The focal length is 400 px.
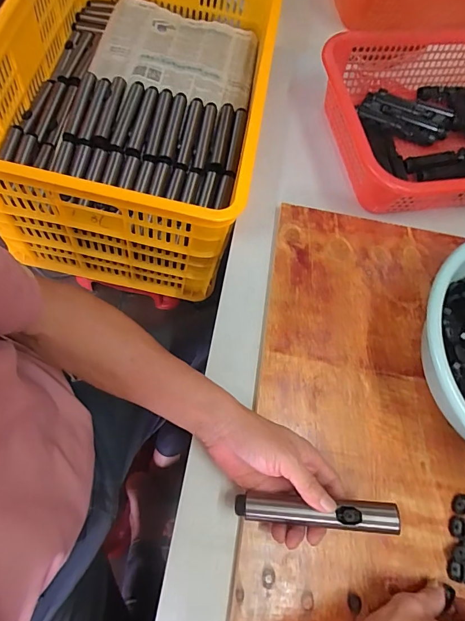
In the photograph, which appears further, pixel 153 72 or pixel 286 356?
pixel 153 72

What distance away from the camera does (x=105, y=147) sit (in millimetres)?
645

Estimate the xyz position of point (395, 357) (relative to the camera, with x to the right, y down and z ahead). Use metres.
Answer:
(0.202, 0.057, 0.510)

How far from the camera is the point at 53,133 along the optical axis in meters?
0.668

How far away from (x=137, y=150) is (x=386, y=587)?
674mm

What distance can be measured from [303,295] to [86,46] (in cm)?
67.3

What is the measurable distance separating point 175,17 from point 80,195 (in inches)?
21.87

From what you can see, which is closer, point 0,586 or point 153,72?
point 0,586

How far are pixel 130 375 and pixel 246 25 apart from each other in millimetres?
821

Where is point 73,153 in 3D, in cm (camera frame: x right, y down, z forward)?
(-27.7, -27.3, 65.9)

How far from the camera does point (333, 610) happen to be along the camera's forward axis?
409mm

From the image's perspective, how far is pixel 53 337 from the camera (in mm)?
399

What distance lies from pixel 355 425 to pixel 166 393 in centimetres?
22.6

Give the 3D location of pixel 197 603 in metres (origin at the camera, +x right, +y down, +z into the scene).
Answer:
(-0.035, 0.280, 0.388)

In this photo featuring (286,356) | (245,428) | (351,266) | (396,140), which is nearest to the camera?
(245,428)

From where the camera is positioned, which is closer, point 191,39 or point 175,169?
point 175,169

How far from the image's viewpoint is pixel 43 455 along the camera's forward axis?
1.213 ft

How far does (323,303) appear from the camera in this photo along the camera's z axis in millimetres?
523

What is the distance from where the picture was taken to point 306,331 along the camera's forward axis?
1.666 ft

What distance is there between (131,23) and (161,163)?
1.201ft

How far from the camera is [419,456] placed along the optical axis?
47.3 centimetres

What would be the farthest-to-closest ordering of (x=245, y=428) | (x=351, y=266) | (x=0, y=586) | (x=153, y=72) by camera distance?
(x=153, y=72) > (x=351, y=266) > (x=245, y=428) > (x=0, y=586)

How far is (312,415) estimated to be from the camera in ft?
1.555
